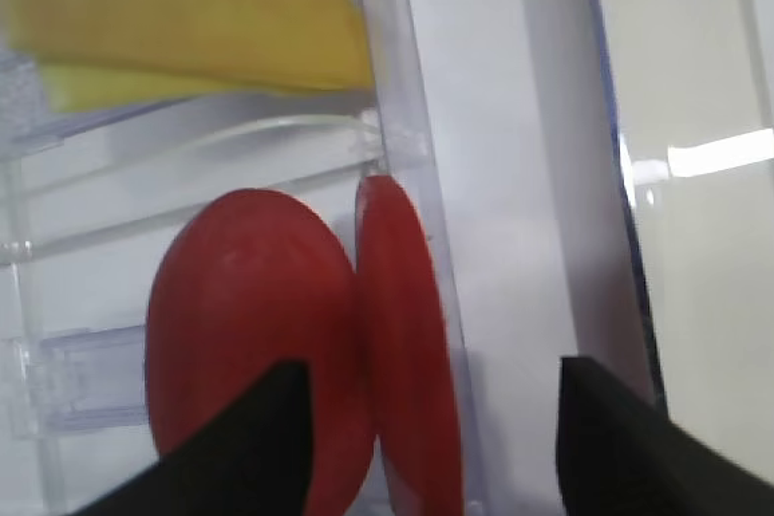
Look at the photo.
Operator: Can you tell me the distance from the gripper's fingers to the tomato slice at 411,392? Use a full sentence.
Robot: The gap from the gripper tips to the tomato slice at 411,392 is around 0.2in.
